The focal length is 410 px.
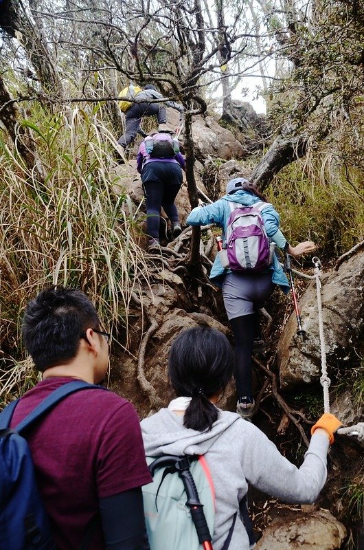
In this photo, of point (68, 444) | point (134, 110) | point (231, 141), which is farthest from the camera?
point (231, 141)

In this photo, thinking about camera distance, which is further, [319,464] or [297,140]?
[297,140]

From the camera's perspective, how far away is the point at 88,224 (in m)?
3.17

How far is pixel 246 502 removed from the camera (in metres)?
1.33

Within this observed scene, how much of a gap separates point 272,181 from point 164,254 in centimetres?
185

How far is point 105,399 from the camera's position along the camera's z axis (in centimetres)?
110

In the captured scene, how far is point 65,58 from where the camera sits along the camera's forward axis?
18.3 ft

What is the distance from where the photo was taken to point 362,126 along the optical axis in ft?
11.5

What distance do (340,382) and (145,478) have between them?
243 cm

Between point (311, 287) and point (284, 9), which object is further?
point (284, 9)

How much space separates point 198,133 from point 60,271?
16.1 feet

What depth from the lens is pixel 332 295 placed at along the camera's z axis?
308 centimetres

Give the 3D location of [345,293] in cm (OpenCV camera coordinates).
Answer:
(121, 14, 303)

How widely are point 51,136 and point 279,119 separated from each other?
6.26 feet

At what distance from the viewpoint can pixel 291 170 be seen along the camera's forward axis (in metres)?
5.30

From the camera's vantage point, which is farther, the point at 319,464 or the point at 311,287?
the point at 311,287

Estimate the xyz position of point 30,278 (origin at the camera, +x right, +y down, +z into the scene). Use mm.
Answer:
(-1136, 28, 3053)

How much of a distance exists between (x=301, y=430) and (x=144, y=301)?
63.4 inches

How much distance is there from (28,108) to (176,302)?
2.62 metres

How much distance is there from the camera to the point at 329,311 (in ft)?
10.0

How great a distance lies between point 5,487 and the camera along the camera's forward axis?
3.15ft

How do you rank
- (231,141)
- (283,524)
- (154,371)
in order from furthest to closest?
(231,141) > (154,371) > (283,524)

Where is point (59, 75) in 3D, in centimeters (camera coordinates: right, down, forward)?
(-149, -242, 494)
